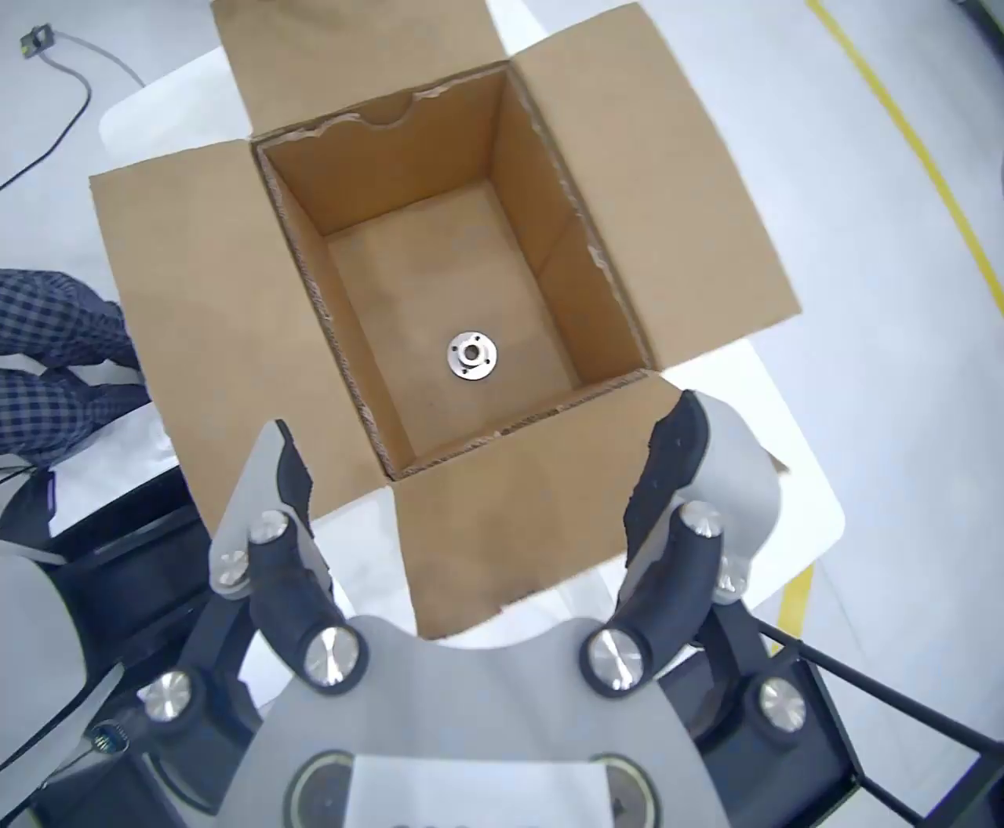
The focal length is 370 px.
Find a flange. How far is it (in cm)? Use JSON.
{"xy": [471, 354], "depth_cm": 43.8}
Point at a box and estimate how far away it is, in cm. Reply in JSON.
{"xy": [548, 258], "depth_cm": 40.4}
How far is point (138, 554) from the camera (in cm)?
60.4
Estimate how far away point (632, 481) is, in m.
0.228
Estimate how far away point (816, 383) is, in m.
1.223
